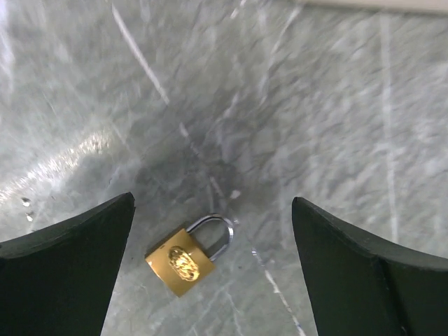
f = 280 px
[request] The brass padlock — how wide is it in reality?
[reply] 3.5cm
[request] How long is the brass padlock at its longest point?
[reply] 5.9cm
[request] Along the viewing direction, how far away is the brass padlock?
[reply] 17.5cm
